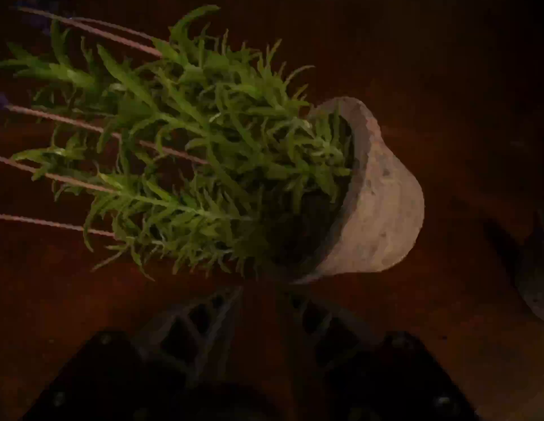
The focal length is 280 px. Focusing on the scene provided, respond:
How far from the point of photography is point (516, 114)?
34.5cm

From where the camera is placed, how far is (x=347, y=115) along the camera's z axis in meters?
0.121

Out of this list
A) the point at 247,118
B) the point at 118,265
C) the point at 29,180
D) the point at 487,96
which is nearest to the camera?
the point at 247,118

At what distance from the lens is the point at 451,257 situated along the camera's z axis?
7.96 inches

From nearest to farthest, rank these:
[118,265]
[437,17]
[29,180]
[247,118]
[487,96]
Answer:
[247,118]
[118,265]
[29,180]
[437,17]
[487,96]

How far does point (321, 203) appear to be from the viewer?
0.111 metres

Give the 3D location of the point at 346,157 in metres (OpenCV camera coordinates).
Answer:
(0.031, -0.022, 0.113)

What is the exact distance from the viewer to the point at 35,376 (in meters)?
0.102

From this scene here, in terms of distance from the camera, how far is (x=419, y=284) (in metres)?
0.180

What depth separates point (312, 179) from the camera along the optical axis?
0.111 meters

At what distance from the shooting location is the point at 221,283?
0.505 ft

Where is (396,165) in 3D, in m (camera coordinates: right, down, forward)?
(0.057, -0.021, 0.126)

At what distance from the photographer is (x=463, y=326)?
0.539ft

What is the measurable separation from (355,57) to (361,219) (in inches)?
8.17

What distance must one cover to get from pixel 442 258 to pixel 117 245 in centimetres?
22.2

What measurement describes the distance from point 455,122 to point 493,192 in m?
0.109

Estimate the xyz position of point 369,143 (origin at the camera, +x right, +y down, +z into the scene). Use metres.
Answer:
(0.038, -0.026, 0.107)

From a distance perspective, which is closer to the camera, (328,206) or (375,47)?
(328,206)

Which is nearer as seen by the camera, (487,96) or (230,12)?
(230,12)

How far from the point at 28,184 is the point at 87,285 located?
0.343 feet

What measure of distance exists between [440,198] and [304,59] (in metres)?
0.177

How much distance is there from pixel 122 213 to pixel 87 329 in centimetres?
6.6
